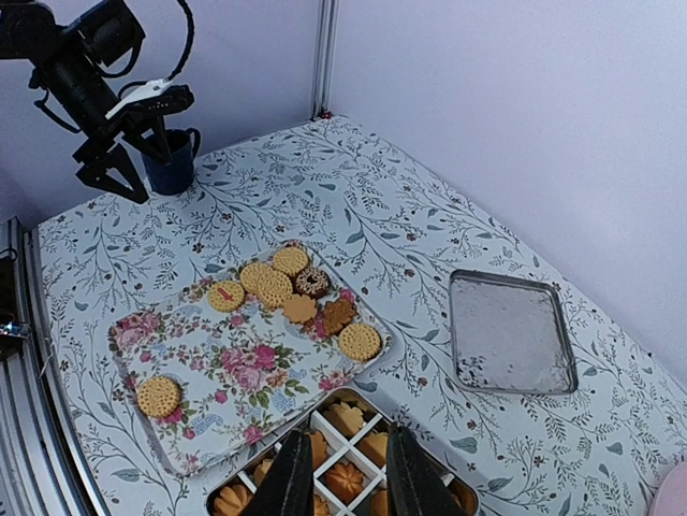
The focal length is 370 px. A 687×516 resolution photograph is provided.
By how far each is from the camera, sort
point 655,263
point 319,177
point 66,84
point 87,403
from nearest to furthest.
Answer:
1. point 66,84
2. point 87,403
3. point 655,263
4. point 319,177

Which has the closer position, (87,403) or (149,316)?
(87,403)

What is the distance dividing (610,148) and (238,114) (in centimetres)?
70.6

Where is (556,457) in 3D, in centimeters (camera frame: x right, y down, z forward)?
(25.1, 23.9, 33.8)

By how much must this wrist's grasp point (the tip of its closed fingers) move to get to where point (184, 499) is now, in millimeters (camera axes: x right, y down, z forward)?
(-159, 186, 186)

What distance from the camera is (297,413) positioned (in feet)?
1.14

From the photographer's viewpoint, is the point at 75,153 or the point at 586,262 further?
the point at 586,262

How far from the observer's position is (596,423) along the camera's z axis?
1.204ft

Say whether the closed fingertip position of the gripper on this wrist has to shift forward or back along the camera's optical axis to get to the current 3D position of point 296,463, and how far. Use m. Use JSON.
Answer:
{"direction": "back", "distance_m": 0.019}

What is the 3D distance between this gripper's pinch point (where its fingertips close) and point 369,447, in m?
0.26

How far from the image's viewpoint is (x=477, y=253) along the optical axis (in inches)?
21.91

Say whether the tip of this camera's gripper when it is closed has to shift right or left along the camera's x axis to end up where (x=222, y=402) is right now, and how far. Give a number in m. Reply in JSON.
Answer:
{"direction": "left", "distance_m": 0.131}

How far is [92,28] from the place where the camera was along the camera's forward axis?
0.27 meters

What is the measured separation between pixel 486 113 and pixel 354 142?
290 millimetres

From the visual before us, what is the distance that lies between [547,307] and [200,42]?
75.2cm

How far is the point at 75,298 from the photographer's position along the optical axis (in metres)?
0.41

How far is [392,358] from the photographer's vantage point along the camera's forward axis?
419 mm

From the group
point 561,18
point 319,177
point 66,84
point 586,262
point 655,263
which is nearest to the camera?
point 66,84

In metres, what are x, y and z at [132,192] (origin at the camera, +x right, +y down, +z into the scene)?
(-0.243, -0.072, 0.366)

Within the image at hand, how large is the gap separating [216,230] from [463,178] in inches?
17.65

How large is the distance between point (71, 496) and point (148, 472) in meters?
0.10

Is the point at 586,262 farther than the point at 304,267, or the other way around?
the point at 586,262

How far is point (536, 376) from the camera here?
1.343 feet

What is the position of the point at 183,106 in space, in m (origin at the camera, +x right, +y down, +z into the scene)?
(-0.167, -0.153, 0.332)

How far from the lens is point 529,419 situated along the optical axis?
37.2 cm

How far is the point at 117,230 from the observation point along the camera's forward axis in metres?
0.51

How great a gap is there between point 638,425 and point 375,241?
0.49 meters
